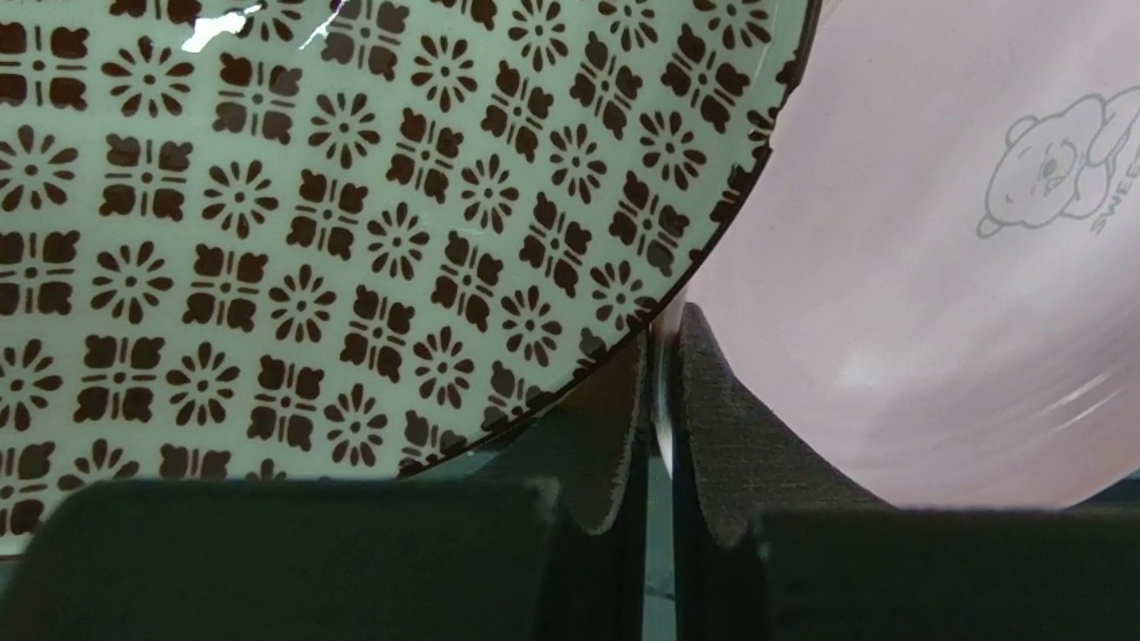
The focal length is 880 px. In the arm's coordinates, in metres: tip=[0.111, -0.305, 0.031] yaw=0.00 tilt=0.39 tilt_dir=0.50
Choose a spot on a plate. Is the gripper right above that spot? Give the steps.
Plate: pixel (1111, 124)
Going straight down, the gripper lands at: (629, 247)
Offset right in the picture ≈ 0.110 m
Offset up in the picture ≈ 0.005 m
Picture right, in the arm's axes = (cos(yaw), sin(yaw)) = (cos(0.00), sin(0.00)) = (1.000, 0.000)
Picture up, in the arm's axes = (-sin(yaw), cos(yaw)) = (0.000, 1.000)
Move = offset right × picture right + offset up × picture up = 0.110 × (1.000, 0.000) + 0.005 × (0.000, 1.000) = (0.110, 0.005) m
Goal = tip + move = (0.111, -0.305) + (0.110, 0.005) = (0.221, -0.300) m
Distance to move = √(0.110² + 0.005²) = 0.110 m
Lined up (within 0.02 m)? 0.110 ≥ 0.02, so no
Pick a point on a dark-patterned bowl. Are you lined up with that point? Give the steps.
Dark-patterned bowl: pixel (242, 83)
Going straight down, the gripper lands at: (629, 247)
Offset right in the picture ≈ -0.054 m
Offset up in the picture ≈ 0.049 m
Picture right, in the arm's axes = (cos(yaw), sin(yaw)) = (cos(0.00), sin(0.00)) = (1.000, 0.000)
Picture up, in the arm's axes = (-sin(yaw), cos(yaw)) = (0.000, 1.000)
Move = offset right × picture right + offset up × picture up = -0.054 × (1.000, 0.000) + 0.049 × (0.000, 1.000) = (-0.054, 0.049) m
Goal = tip + move = (0.111, -0.305) + (-0.054, 0.049) = (0.057, -0.256) m
Distance to move = √((-0.054)² + 0.049²) = 0.073 m
Lined up (within 0.02 m)? 0.073 ≥ 0.02, so no
